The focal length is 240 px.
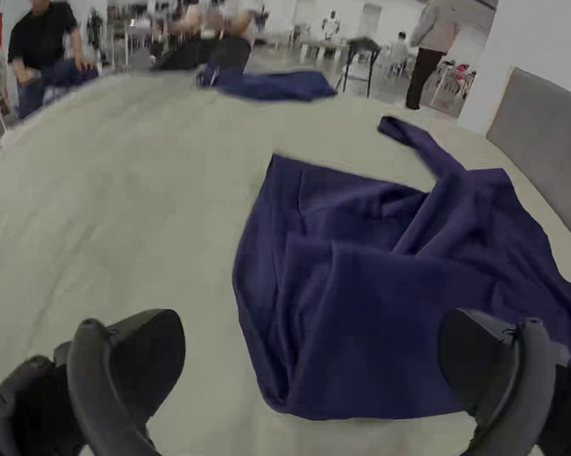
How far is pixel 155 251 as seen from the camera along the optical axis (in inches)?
10.36

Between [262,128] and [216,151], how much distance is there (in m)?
0.144

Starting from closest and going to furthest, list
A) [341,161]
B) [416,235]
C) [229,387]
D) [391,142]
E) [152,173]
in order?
[229,387] → [416,235] → [152,173] → [341,161] → [391,142]

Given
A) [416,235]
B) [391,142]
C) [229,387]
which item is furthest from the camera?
[391,142]

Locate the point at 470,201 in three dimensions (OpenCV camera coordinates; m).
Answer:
(0.300, -0.036, 0.313)

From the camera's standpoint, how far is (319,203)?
1.136 feet

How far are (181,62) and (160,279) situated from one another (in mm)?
1189

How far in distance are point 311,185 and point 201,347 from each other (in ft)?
0.892

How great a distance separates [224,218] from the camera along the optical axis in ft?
1.023

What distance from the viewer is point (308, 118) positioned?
590mm

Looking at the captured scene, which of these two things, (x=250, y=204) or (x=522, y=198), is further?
(x=522, y=198)

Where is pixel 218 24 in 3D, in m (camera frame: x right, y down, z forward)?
(-0.379, -1.006, 0.901)

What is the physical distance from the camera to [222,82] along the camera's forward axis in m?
0.736

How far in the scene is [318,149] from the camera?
47.1 centimetres

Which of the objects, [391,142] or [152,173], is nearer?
[152,173]

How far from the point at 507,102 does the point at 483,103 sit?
37.6cm

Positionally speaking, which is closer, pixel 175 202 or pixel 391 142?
pixel 175 202

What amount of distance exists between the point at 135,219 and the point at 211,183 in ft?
0.418

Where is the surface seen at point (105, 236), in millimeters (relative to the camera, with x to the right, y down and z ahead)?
(-237, 17, 265)

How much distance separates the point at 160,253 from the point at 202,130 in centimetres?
32.3

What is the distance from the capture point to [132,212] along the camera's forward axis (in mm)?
299

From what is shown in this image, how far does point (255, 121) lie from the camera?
1.771ft

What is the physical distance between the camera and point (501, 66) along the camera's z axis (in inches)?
28.51
